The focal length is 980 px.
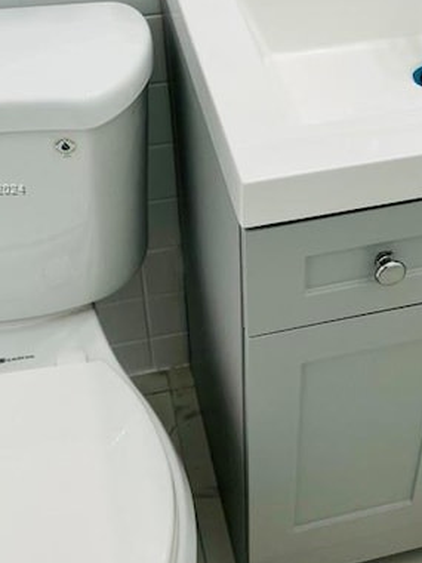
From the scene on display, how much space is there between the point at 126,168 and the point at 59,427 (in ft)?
1.03

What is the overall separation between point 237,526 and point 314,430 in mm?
283

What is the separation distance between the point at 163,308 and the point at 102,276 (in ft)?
1.20

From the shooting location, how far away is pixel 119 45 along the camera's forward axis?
113cm

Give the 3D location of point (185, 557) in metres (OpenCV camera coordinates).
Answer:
(-0.02, 0.30, 1.10)

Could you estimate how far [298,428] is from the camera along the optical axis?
119 cm

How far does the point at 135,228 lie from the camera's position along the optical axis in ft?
4.23

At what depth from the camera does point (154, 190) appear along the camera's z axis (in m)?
1.47

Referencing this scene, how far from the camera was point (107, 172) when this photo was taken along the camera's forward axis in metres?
1.17

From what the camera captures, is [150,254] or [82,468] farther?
[150,254]

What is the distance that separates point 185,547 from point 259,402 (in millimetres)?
174

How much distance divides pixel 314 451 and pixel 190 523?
0.19 meters

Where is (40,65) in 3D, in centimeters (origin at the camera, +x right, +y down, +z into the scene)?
(-19, -24, 110)

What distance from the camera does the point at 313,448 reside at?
1.23 m

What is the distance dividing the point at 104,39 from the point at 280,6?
21 centimetres

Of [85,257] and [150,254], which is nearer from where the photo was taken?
[85,257]

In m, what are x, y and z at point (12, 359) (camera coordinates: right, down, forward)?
(-0.25, 0.10, 1.29)

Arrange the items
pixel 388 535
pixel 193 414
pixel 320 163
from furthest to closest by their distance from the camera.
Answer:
pixel 193 414, pixel 388 535, pixel 320 163

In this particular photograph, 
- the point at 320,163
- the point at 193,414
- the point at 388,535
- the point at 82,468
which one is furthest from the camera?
the point at 193,414

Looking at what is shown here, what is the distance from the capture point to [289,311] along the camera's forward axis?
1.03 m

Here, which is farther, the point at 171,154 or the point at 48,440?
the point at 171,154

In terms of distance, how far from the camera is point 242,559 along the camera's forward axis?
1.44m

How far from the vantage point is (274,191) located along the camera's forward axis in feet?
2.97
